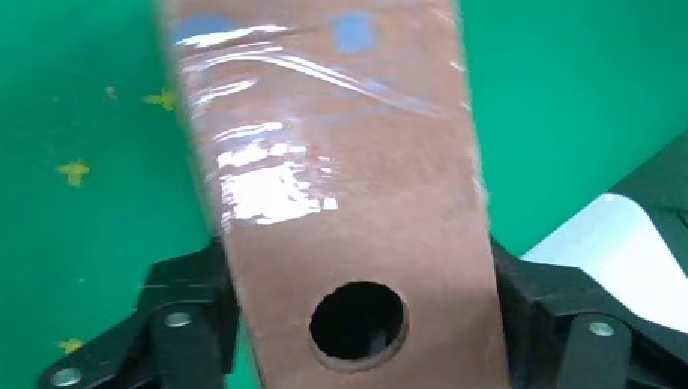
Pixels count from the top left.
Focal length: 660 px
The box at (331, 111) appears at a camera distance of 0.13 m.
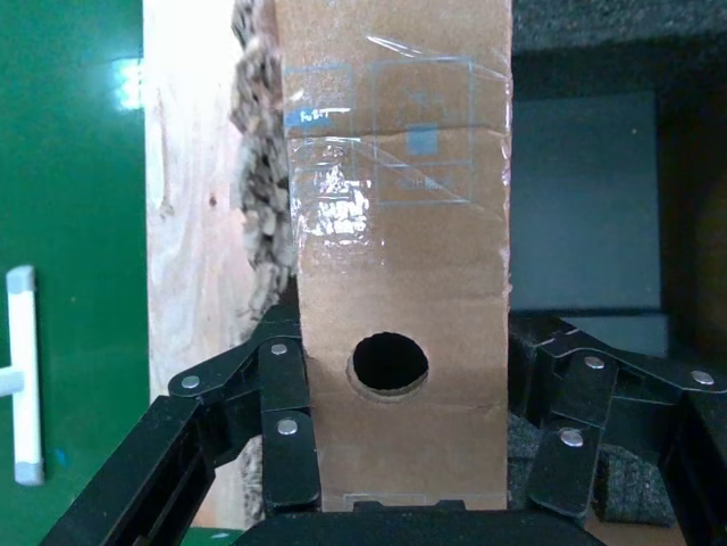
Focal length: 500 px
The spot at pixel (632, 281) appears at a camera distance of 0.42 m.
